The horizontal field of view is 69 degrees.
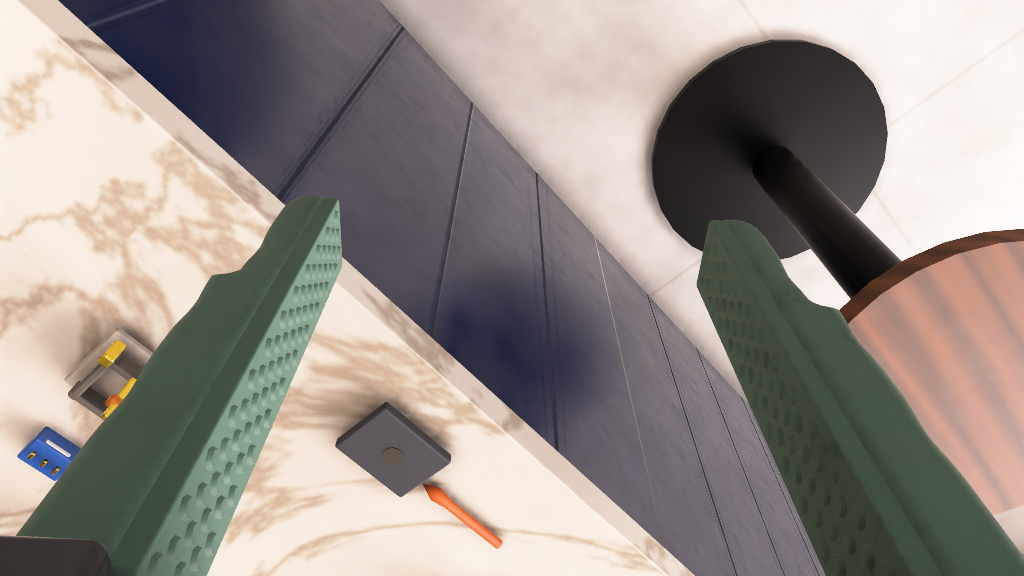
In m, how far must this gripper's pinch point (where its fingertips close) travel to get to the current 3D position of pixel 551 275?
0.939

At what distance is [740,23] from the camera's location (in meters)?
1.319

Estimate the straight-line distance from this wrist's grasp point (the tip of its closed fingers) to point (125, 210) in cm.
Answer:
40.5

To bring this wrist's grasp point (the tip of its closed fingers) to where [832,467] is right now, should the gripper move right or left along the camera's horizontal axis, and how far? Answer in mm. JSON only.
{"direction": "right", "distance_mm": 40}

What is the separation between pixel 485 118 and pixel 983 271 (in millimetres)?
895

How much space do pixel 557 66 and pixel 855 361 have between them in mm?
1307

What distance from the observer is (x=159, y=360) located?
10.5 centimetres

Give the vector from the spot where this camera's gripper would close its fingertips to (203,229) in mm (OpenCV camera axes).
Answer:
(-204, -28, 321)

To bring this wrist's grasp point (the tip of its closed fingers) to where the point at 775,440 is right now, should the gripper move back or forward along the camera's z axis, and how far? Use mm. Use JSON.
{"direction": "back", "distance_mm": 49}

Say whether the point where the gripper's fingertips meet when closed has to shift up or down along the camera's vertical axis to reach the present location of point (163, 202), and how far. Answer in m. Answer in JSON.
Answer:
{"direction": "up", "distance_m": 0.045}

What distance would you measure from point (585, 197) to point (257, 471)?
1007mm

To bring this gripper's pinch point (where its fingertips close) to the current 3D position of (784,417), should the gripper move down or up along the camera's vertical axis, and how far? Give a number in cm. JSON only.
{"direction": "down", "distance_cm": 3.0}

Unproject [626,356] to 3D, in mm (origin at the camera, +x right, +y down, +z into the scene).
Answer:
(177, 106, 1158)

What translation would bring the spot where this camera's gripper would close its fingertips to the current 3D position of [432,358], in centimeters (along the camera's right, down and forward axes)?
(-6.1, 6.2, 38.2)

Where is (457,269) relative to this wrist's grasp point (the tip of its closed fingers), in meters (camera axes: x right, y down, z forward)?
(-0.063, -0.010, 0.664)

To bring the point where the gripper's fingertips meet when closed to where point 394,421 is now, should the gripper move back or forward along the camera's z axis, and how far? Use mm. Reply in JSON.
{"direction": "forward", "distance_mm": 379}

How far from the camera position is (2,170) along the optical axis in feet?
1.542

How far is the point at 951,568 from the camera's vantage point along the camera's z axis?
8.1 cm

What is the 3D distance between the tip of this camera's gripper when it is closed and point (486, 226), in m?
0.841

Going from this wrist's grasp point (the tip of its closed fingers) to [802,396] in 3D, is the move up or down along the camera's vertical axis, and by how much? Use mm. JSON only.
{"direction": "down", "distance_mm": 26}
